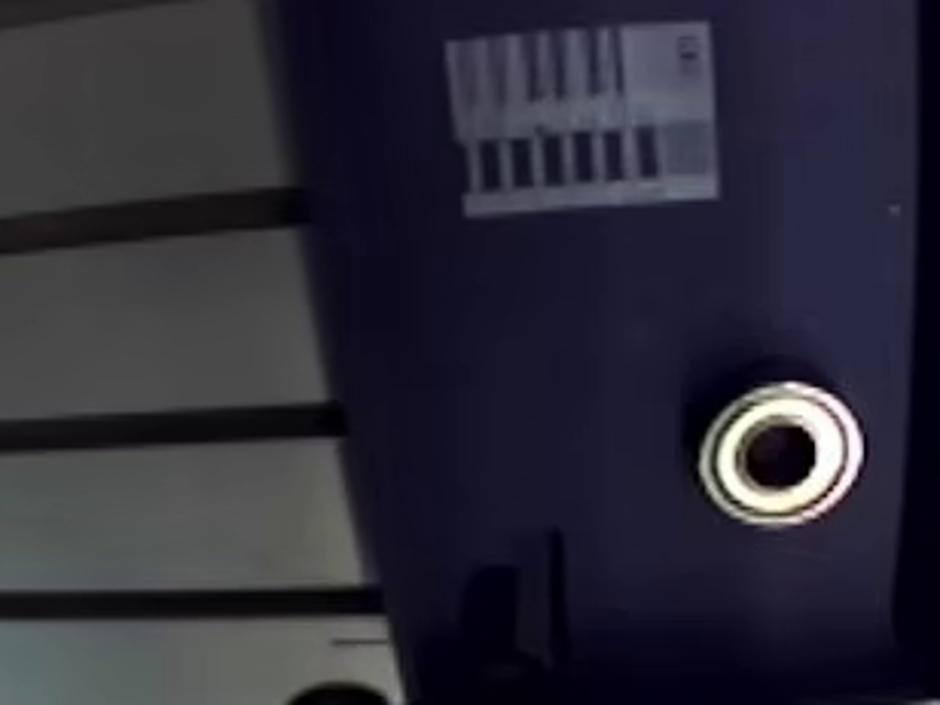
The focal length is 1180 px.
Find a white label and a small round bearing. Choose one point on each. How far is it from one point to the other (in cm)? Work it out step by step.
White label: at (581, 120), depth ~ 21.9 cm
Small round bearing: at (779, 450), depth ~ 25.2 cm
Gap in the image plane ~ 7.7 cm
Depth gap = 25.2 - 21.9 = 3.3 cm
Distance = sqrt(gap in the image plane**2 + depth gap**2) = sqrt(7.7**2 + 3.3**2) = 8.4 cm
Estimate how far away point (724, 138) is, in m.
0.221
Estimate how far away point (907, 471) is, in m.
0.256
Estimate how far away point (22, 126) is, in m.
0.224
